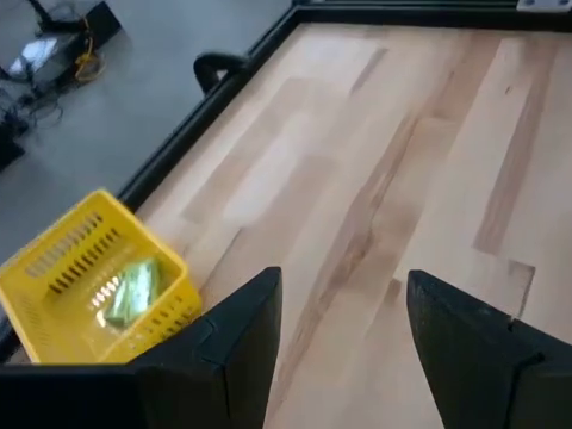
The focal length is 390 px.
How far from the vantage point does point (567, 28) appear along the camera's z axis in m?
0.427

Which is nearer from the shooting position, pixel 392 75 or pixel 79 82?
pixel 392 75

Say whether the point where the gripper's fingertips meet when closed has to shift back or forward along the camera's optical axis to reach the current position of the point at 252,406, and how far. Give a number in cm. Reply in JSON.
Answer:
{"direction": "back", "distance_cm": 3.1}

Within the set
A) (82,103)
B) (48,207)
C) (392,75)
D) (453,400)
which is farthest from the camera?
(82,103)

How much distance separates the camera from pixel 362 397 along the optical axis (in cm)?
25.6

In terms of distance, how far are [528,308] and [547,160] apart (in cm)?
15.1

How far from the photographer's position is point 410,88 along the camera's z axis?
1.471 feet

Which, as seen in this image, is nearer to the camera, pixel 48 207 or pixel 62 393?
pixel 62 393

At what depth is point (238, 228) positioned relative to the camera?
0.383 m

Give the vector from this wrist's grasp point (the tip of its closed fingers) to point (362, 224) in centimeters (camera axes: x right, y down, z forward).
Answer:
(5.2, -1.1, 23.5)

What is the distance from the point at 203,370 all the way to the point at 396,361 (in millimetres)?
238

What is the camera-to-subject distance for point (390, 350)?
26.8 cm

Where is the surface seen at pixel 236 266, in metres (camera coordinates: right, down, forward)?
(-0.045, 0.047, 0.354)

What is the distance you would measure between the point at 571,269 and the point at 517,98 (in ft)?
0.685

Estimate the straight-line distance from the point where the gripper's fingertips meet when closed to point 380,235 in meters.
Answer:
0.231

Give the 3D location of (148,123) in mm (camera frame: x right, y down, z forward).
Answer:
(-736, -489, 2118)

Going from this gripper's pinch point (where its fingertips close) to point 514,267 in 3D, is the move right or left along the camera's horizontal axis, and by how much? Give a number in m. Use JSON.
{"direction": "right", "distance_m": 0.155}

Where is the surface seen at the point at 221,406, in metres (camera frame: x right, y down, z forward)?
(-0.010, 0.029, 0.059)

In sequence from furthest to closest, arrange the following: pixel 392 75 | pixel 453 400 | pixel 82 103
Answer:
pixel 82 103 → pixel 392 75 → pixel 453 400

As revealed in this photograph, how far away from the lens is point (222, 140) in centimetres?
48.4

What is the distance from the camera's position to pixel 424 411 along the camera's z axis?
0.239 meters

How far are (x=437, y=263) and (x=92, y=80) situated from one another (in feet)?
9.534

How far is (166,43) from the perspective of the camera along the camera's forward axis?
2680 mm

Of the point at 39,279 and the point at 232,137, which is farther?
the point at 232,137

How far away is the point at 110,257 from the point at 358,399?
0.278 metres

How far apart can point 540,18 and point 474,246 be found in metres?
0.329

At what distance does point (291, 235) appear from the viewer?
1.176 ft
